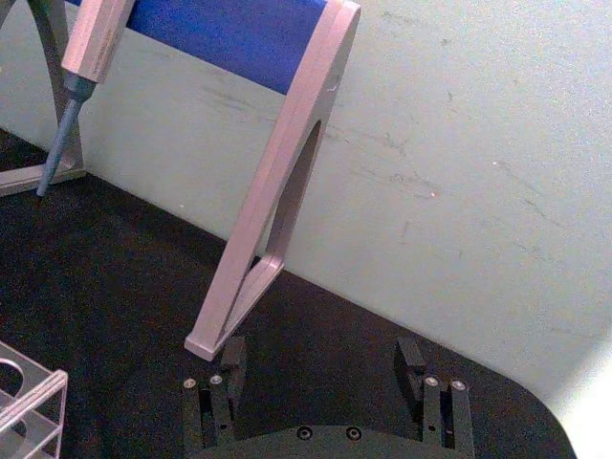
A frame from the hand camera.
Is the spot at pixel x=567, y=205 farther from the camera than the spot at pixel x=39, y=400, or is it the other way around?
the spot at pixel x=567, y=205
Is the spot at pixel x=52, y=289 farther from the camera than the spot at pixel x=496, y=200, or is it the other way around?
the spot at pixel x=496, y=200
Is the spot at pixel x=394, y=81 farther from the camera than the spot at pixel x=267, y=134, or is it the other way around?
the spot at pixel x=267, y=134
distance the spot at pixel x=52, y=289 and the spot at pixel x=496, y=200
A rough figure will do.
about 0.41 meters
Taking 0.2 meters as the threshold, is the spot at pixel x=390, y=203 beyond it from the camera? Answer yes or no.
yes
